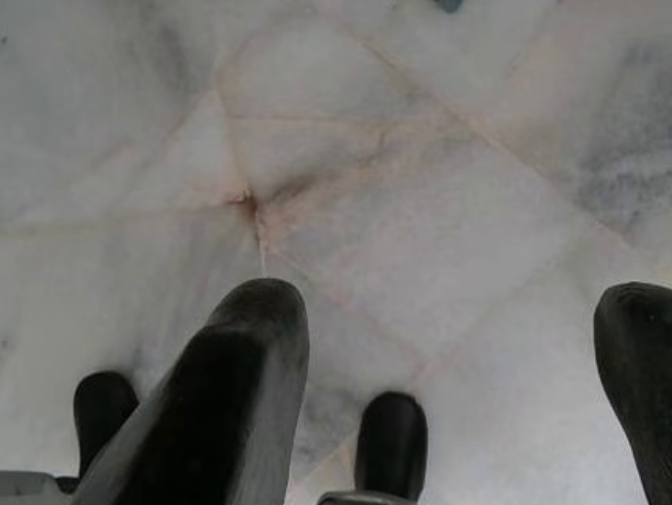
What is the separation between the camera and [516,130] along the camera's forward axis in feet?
2.219

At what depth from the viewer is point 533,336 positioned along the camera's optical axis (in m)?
0.649

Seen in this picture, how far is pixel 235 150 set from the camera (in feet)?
2.355

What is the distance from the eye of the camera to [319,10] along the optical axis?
0.723 meters

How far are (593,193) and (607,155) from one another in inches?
1.72

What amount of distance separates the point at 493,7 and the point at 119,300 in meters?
0.532

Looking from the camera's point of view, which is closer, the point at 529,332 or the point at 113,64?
the point at 529,332

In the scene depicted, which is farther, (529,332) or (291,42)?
(291,42)

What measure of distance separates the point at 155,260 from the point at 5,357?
206 mm

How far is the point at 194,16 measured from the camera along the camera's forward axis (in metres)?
0.745

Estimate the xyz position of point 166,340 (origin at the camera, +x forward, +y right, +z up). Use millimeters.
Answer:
(702, -187, -98)

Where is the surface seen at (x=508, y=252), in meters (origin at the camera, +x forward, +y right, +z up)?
(0.662, 0.184, -0.001)

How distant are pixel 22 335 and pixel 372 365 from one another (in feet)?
1.316

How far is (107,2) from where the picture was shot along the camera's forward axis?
30.06 inches

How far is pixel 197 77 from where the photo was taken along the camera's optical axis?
0.735m

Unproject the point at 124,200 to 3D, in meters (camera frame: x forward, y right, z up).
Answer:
(0.729, -0.241, 0.058)

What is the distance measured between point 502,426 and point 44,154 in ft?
1.979

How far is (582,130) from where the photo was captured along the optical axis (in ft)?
2.190

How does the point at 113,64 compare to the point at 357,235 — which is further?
the point at 113,64

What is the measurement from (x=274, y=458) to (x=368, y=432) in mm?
593

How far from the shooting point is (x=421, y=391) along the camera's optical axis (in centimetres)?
65.7
